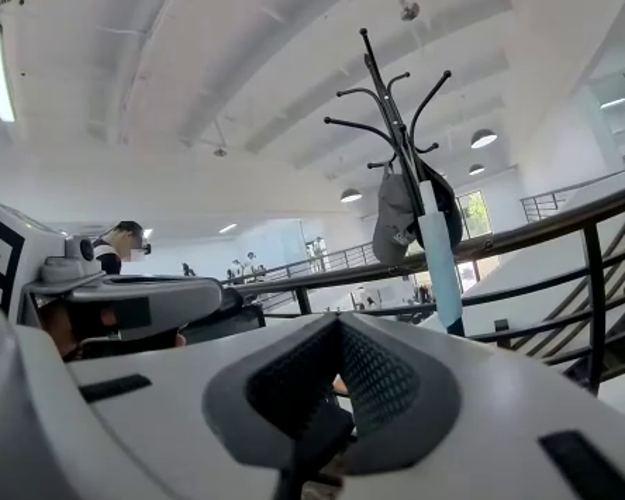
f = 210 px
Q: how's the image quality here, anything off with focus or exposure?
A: It's brightly lit but soft and a bit hazy, with the window in the background washed out.
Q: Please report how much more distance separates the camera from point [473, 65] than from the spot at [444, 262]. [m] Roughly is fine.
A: 1.8 metres
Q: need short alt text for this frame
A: Tilted wrist-camera view past a gripper of a bright indoor space with a coat rack, curved railings and a person in the background.
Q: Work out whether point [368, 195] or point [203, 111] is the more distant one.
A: Point [368, 195]
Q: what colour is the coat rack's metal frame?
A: black
